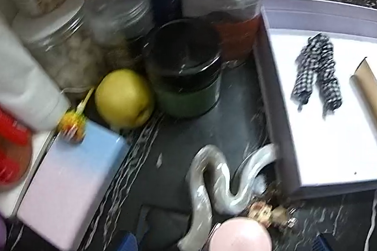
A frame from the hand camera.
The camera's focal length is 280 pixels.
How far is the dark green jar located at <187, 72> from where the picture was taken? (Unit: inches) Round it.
I'd estimate 9 in.

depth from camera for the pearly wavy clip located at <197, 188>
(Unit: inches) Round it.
Close to 9 in.

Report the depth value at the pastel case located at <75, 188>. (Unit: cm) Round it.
It's 23 cm away.

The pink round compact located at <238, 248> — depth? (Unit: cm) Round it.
It's about 22 cm away.

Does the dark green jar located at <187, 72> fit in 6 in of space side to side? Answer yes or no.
Yes.

